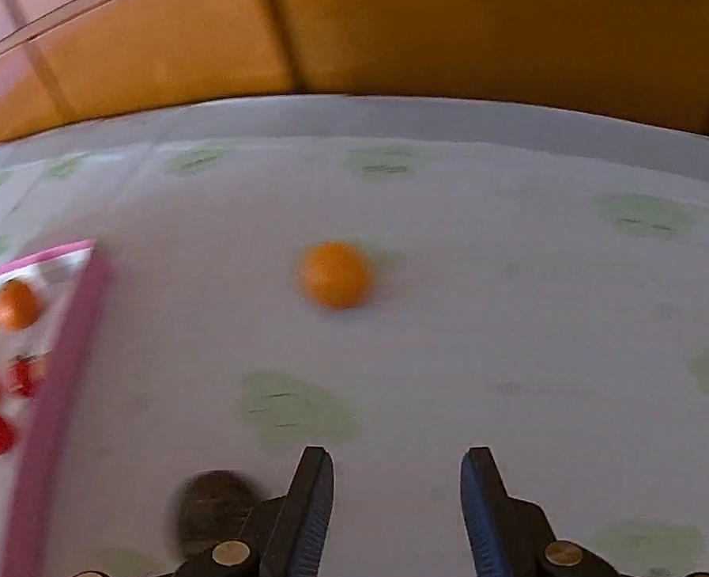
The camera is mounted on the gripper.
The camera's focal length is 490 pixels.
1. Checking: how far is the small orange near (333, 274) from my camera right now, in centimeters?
25.3 cm
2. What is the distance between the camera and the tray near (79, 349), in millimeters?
276 mm
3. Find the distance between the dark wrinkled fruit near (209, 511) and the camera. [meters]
0.198 m
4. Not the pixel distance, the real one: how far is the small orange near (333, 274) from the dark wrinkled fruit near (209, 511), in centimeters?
13.3 cm
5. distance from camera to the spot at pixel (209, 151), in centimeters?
39.9 cm
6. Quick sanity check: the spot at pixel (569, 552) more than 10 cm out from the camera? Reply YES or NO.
NO
